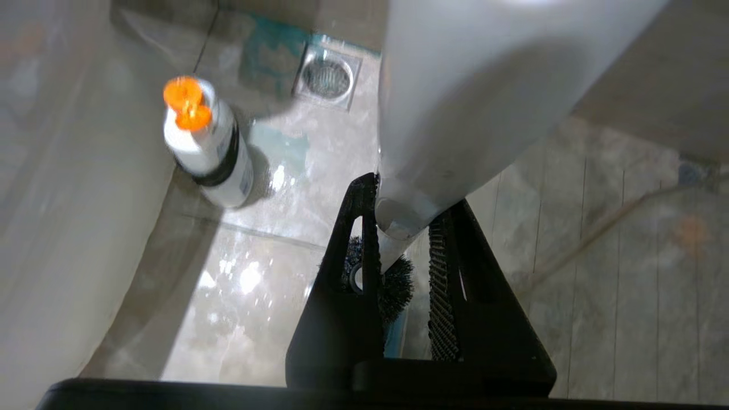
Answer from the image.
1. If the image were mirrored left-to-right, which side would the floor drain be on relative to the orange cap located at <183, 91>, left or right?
Left.
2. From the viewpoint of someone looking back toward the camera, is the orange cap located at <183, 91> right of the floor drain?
Yes.
